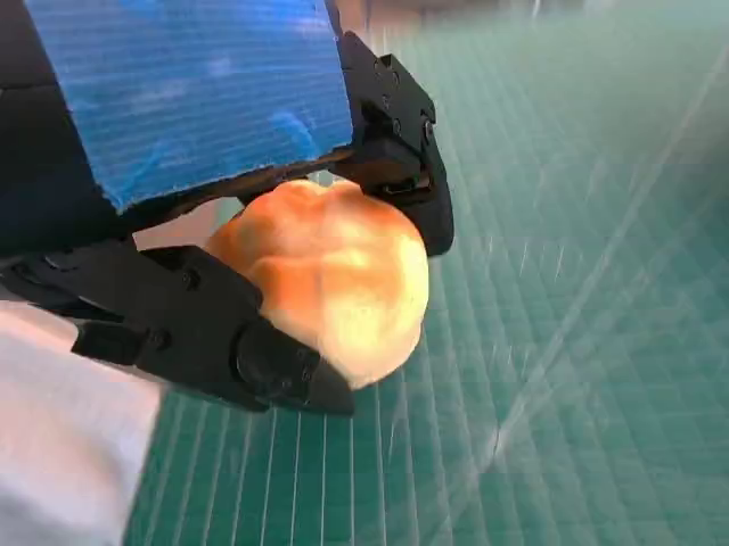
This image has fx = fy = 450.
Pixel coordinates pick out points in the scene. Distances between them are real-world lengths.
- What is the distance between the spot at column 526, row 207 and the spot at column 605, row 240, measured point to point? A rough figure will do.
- 4 cm.
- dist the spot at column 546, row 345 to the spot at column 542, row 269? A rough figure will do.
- 4 cm.
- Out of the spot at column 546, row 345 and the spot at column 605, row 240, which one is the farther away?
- The spot at column 605, row 240.
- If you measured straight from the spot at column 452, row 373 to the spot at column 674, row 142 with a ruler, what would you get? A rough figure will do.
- 18 cm.
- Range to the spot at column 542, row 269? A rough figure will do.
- 19 cm.
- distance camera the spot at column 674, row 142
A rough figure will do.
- 23 cm.
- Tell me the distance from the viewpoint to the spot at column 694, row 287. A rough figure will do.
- 17 cm.
